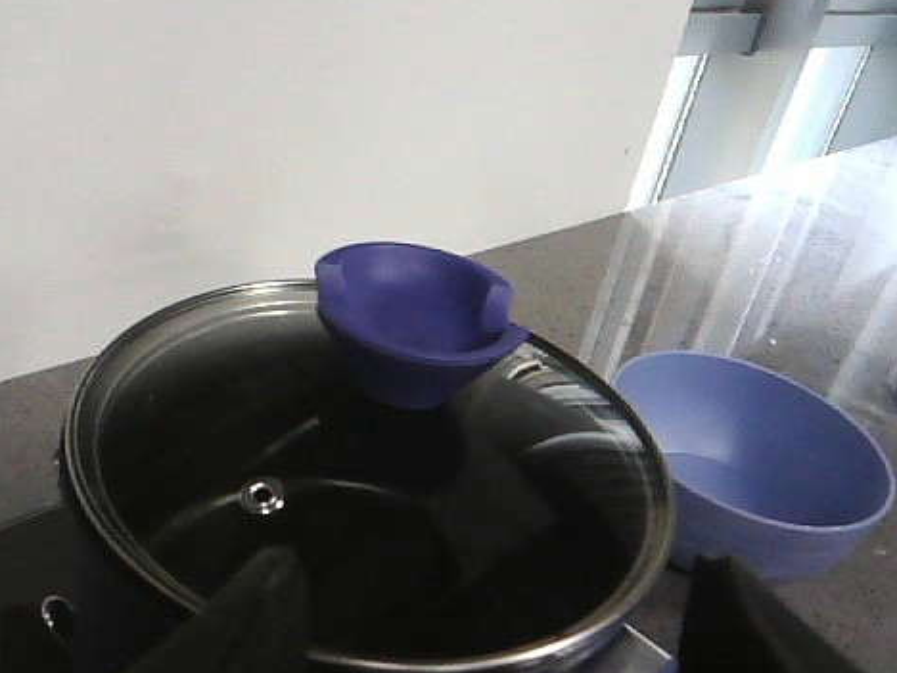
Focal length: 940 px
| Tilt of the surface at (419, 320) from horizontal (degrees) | 14 |
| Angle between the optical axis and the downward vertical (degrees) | 60 |
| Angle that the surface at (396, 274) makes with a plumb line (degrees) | 57 |
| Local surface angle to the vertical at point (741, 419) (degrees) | 20 |
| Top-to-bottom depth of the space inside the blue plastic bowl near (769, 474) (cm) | 6 |
